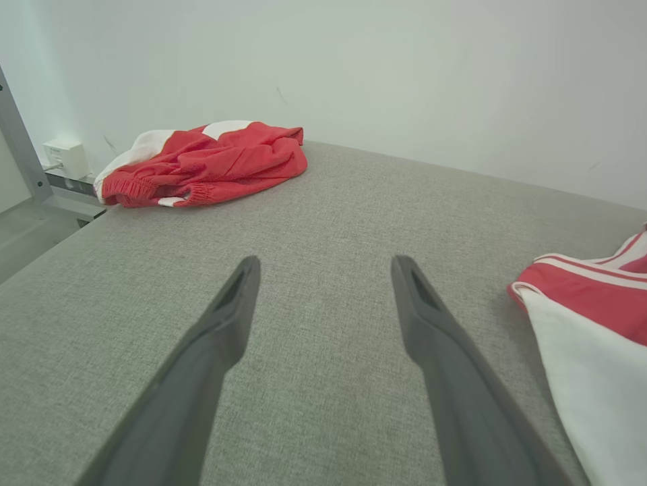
The spot at (193, 104) lies at roughly 67.6 cm from the camera.
The 3D distance between the spot at (193, 104) and the spot at (26, 89) comes to 46.4 cm.
The spot at (34, 273) appears at a camera distance of 24.4 cm.
The spot at (51, 50) appears at a camera distance of 70.0 cm.
The Euclidean distance from the spot at (51, 50) to the spot at (283, 123) measures 56.2 cm.
